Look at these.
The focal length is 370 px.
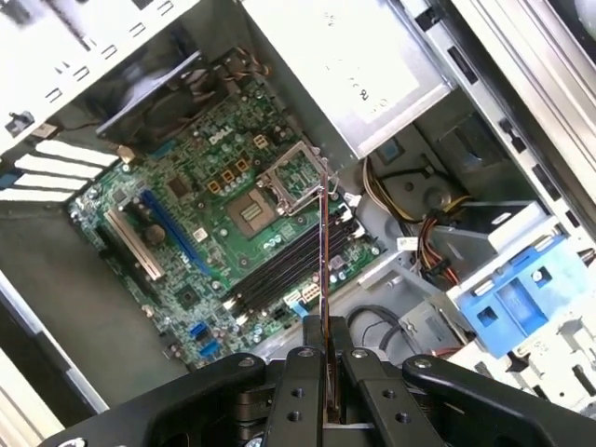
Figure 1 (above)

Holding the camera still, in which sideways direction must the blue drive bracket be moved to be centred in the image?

Left.

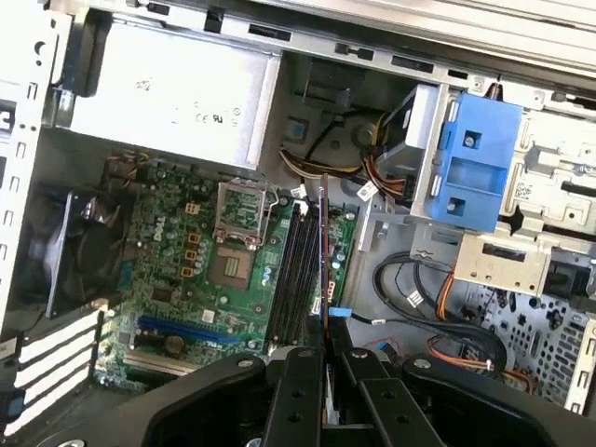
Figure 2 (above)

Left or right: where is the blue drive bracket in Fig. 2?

Right.

